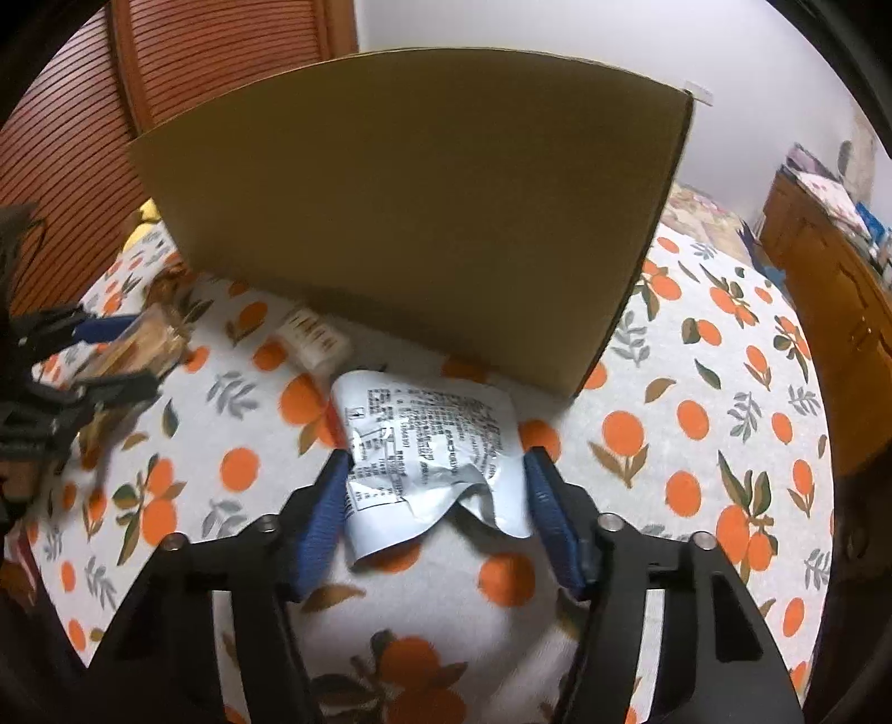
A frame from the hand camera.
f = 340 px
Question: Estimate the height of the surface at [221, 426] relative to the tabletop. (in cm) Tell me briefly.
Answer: Its height is 0.0 cm.

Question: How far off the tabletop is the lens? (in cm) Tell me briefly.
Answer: It's 12.2 cm up.

